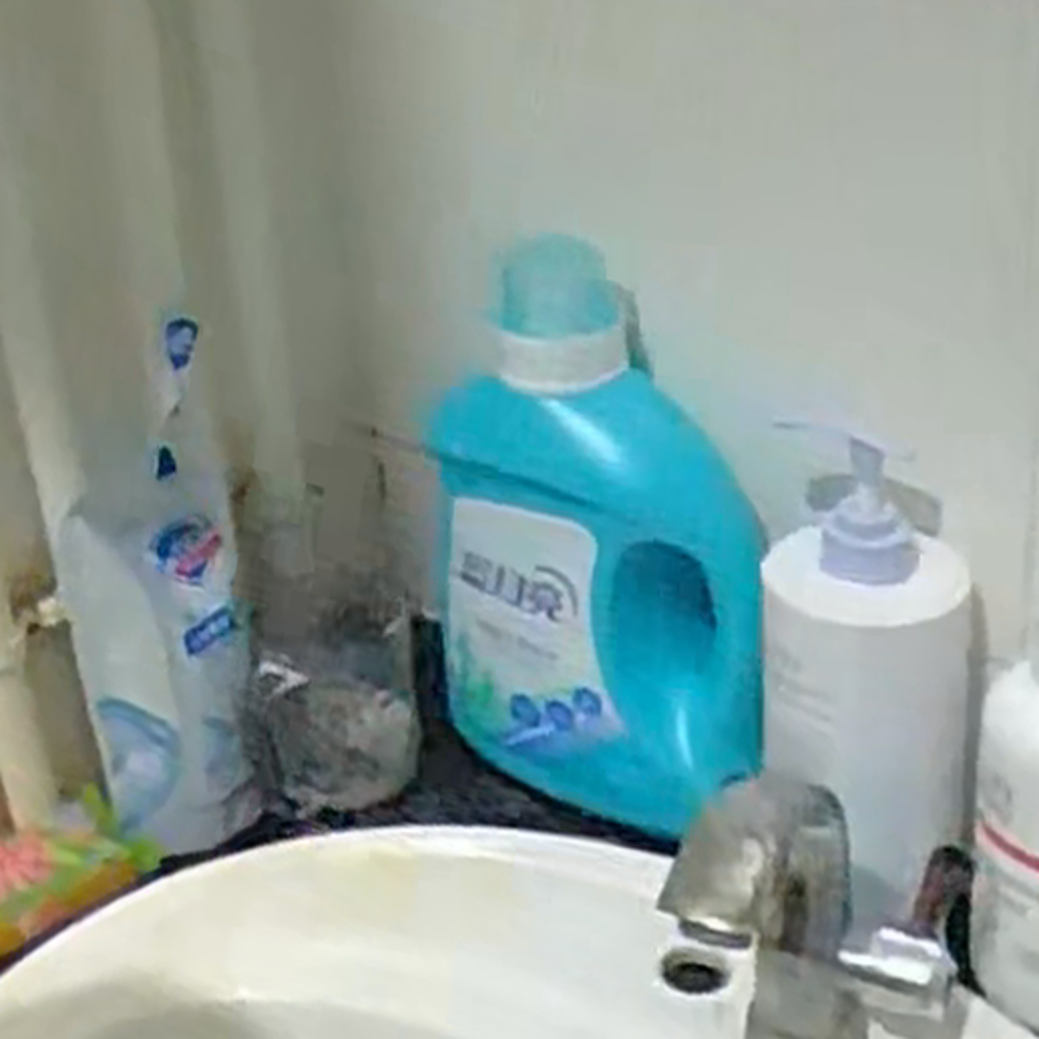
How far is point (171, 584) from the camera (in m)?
0.724
